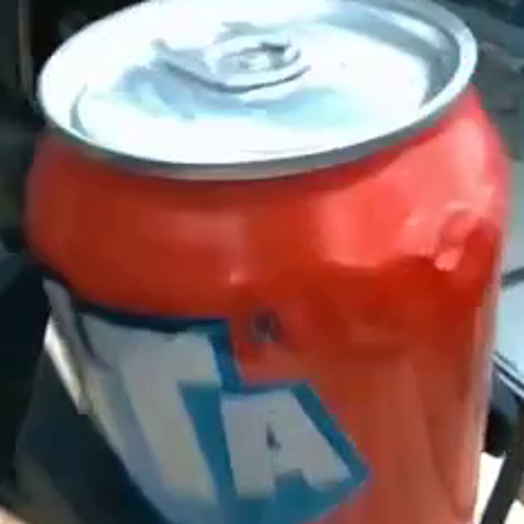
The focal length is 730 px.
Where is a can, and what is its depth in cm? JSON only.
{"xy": [269, 184], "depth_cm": 8.1}
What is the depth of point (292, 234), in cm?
8.0
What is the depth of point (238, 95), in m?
0.093
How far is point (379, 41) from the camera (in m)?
0.102
